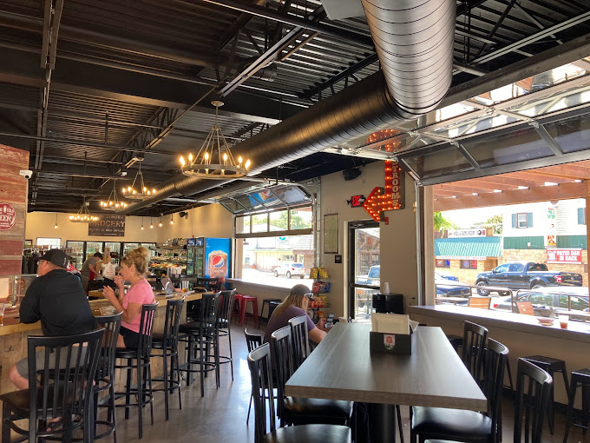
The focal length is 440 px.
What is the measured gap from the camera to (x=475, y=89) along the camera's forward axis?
4.03 m

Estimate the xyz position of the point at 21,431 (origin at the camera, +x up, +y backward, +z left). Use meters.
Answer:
(-1.36, -2.85, 1.78)

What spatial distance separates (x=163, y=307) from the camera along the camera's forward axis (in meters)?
5.83

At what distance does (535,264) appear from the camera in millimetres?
7844

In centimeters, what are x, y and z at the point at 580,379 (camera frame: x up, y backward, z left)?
(-149, -414, -269)

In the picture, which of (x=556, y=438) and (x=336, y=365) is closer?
(x=336, y=365)

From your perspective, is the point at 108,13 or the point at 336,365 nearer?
the point at 336,365

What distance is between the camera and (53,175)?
39.3ft

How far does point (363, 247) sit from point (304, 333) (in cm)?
449

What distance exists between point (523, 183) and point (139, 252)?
597 centimetres

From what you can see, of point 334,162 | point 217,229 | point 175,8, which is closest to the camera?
point 175,8

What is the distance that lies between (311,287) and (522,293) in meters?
4.12

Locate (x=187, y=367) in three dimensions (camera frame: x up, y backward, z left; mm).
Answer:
(-1882, -5652, 1380)

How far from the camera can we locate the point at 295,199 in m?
10.5

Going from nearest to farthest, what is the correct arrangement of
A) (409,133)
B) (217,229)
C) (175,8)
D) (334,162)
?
(175,8) → (409,133) → (334,162) → (217,229)

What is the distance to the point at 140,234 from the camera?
2056 centimetres

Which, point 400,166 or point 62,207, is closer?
point 400,166

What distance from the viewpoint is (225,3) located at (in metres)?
3.12

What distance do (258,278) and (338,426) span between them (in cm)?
1041

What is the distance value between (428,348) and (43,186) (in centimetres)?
1392

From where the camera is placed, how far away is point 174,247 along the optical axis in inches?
640

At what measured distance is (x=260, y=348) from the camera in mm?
2568

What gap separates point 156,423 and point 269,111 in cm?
390
